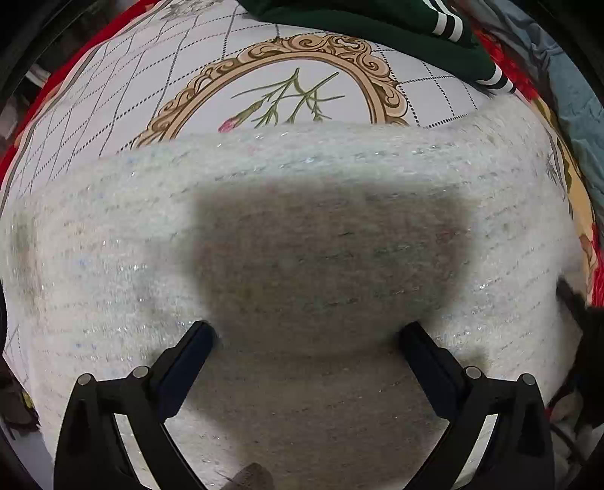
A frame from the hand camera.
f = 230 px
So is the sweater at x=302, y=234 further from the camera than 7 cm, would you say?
Yes
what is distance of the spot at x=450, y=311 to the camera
The camera is 10.0 cm from the spot at x=450, y=311.
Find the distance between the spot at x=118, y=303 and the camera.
I'd say 9.1 cm.
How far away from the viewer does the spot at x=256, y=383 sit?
Somewhere near 9.5 cm.
